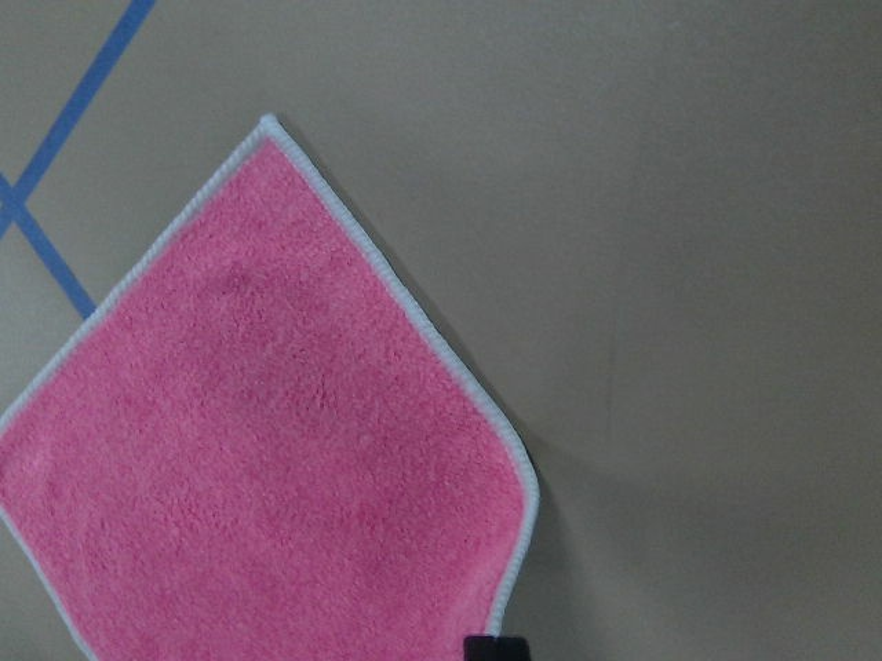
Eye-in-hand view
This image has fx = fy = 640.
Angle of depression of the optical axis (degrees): 69
